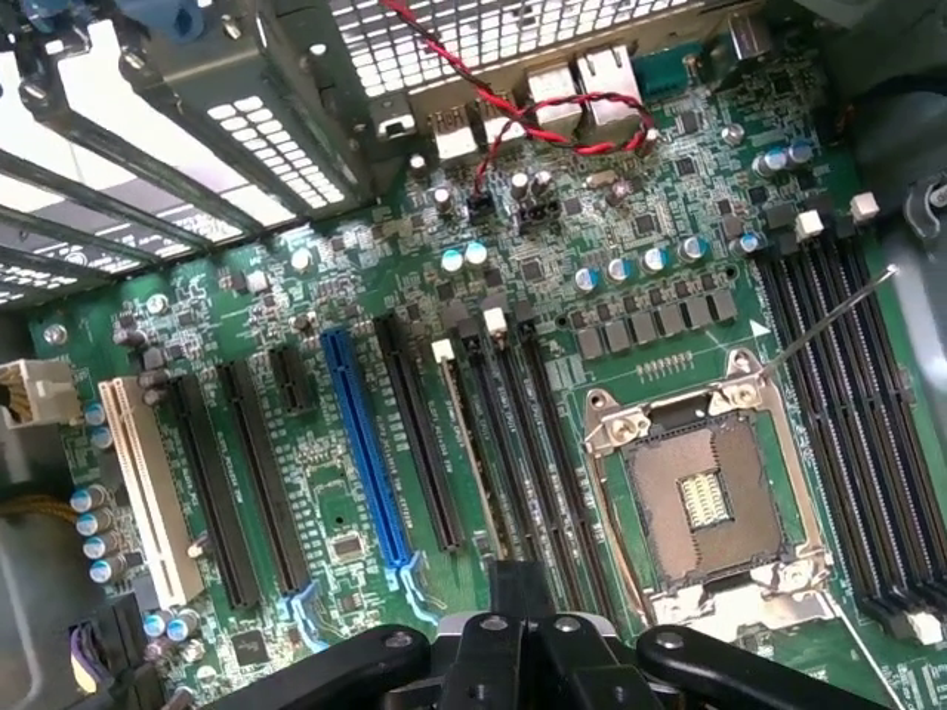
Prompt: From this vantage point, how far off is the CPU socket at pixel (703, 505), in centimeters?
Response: ~22.0 cm

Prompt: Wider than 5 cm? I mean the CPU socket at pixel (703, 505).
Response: yes

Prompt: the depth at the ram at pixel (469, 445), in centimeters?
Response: ~21.7 cm

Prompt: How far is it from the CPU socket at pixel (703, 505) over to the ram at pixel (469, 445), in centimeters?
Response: ~9.2 cm

